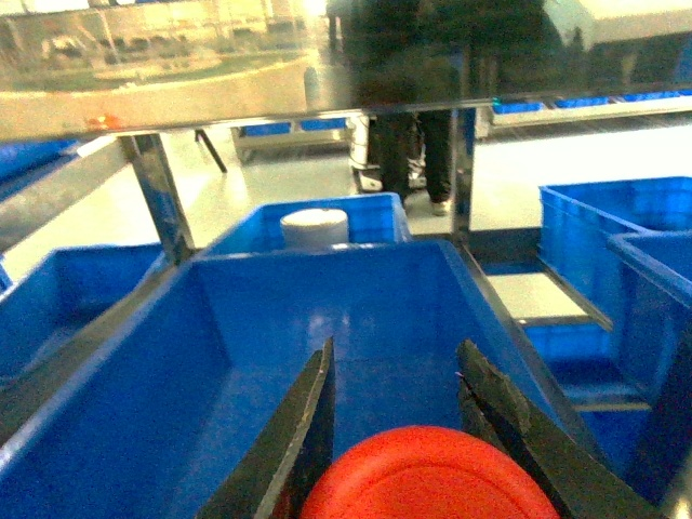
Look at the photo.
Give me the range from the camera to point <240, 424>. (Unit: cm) 53.0
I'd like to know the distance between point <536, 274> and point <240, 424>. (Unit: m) 0.738
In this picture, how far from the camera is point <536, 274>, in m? 0.986
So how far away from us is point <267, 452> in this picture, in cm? 6.7
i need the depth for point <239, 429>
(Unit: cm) 52.1
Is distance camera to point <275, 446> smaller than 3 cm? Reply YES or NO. NO
